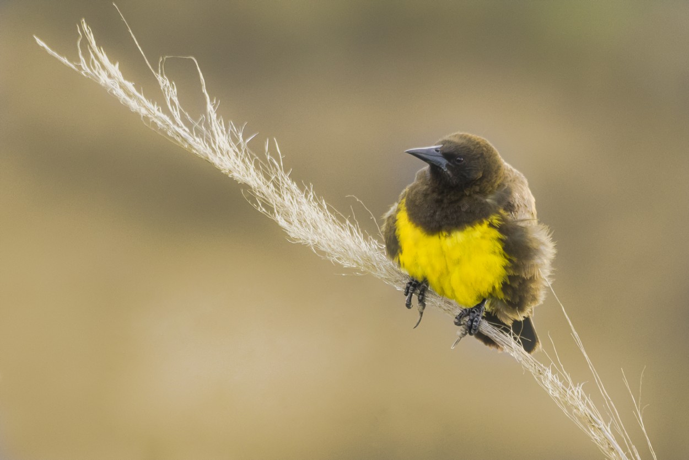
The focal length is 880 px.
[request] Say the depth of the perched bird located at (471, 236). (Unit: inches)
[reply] 20.3 in or so.
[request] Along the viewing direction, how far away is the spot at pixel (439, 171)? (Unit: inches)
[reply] That's 20.6 in.
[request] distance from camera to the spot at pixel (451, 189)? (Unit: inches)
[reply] About 20.7 in.
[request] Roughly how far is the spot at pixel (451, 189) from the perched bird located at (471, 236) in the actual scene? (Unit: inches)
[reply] About 1.3 in.
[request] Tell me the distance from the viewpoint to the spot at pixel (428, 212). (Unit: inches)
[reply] That's 20.7 in.
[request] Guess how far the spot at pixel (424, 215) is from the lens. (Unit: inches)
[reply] It's about 20.8 in away.
